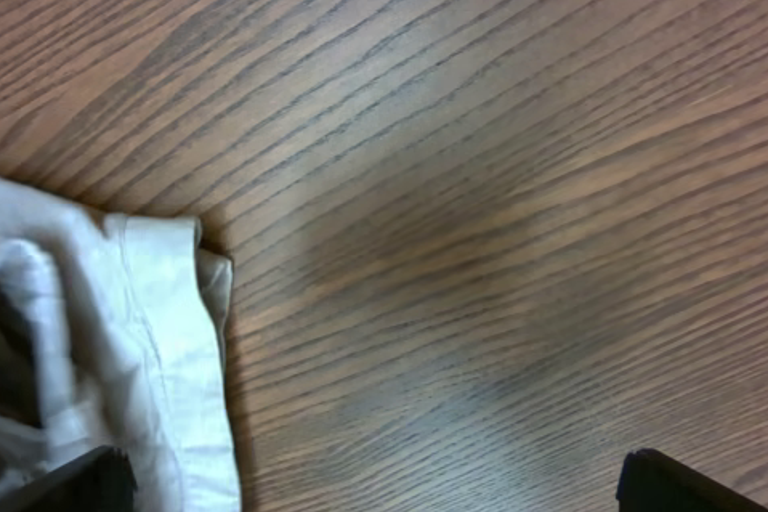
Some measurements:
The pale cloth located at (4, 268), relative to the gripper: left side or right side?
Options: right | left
left
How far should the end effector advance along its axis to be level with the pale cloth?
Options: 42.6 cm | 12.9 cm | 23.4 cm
12.9 cm
